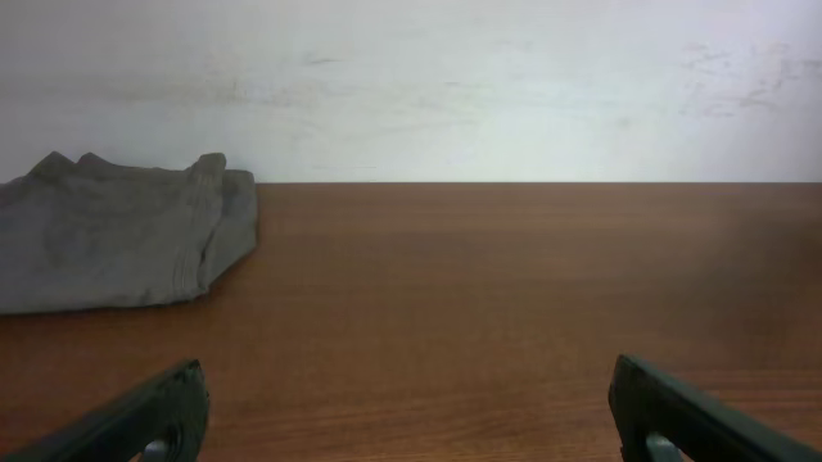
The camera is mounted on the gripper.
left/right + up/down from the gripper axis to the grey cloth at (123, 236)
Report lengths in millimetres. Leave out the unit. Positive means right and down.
[-290, 115]
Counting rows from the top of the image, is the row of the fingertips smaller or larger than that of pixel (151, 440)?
smaller
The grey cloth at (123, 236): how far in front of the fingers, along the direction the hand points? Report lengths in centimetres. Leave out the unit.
30.0
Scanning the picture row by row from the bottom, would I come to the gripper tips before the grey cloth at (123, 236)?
yes
